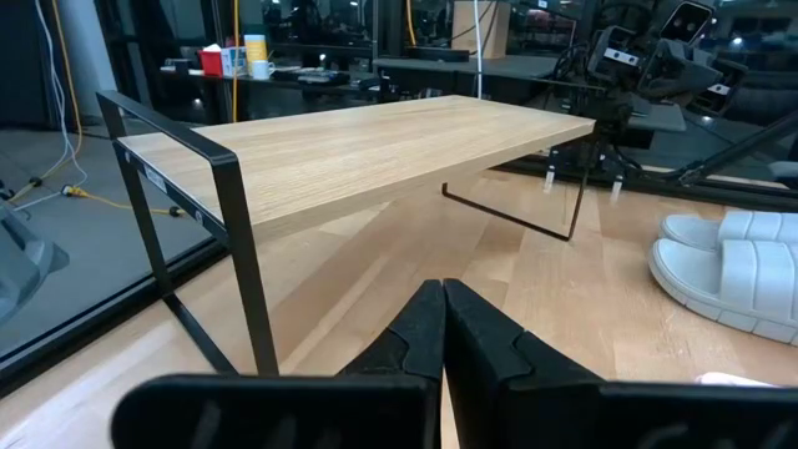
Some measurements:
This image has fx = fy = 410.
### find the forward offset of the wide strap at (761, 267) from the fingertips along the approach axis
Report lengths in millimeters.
220 millimeters or so.

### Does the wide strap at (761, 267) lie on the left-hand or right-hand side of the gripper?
Right for the wide strap at (761, 267).

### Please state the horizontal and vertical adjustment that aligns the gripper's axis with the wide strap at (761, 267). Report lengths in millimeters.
It's 301 millimeters right and 95 millimeters down.

